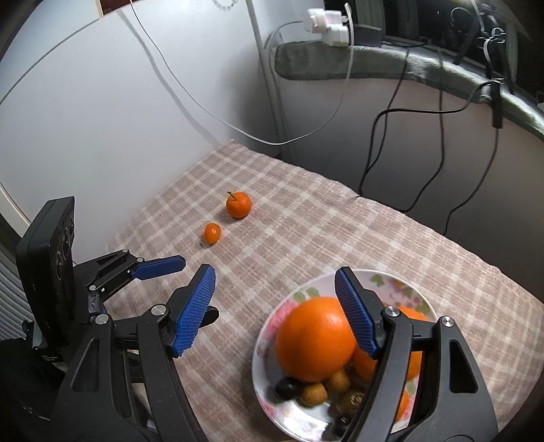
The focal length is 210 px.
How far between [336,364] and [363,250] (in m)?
0.15

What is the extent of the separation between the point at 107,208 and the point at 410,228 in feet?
1.70

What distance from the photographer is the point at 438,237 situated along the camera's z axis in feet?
0.71

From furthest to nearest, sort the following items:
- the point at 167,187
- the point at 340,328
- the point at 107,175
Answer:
the point at 167,187 > the point at 107,175 > the point at 340,328

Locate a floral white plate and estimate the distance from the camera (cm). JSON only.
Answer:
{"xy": [394, 286], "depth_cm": 16.9}

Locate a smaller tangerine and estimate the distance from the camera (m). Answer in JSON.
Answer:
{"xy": [212, 233], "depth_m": 0.276}

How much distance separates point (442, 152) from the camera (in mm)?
255

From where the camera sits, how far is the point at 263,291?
8.91 inches

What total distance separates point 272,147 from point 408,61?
436 mm

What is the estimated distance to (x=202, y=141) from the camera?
1.376ft

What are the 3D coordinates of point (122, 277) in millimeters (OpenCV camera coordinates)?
(-142, 59, 154)

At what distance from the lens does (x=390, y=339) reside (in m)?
0.06

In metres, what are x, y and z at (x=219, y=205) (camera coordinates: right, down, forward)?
(-0.085, -0.015, 0.329)

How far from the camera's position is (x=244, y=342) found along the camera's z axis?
0.19 metres

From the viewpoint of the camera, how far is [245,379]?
16.0 centimetres

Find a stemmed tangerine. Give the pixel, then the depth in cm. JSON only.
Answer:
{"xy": [238, 205], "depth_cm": 28.8}

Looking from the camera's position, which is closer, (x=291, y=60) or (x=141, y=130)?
(x=141, y=130)

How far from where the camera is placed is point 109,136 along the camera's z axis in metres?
0.27

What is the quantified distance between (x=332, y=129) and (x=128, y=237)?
46.5 centimetres

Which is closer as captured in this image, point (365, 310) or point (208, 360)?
point (365, 310)
